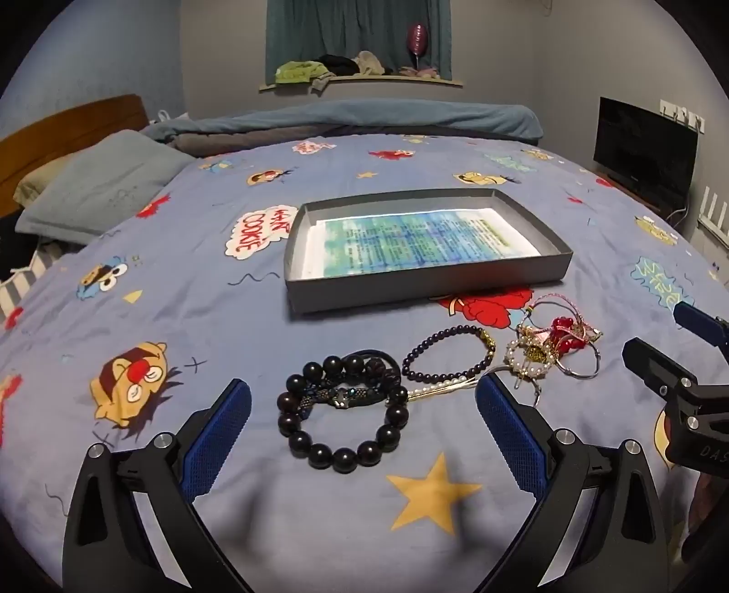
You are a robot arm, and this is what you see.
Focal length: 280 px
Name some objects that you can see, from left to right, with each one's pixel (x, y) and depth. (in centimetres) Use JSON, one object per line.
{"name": "green cloth", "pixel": [290, 71], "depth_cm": 152.9}
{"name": "black beaded bracelet", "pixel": [368, 377], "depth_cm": 19.1}
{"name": "colorful printed paper", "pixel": [370, 244], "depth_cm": 33.1}
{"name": "black beaded bracelet", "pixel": [446, 379], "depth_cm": 18.6}
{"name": "blue blanket", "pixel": [515, 122], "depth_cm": 92.7}

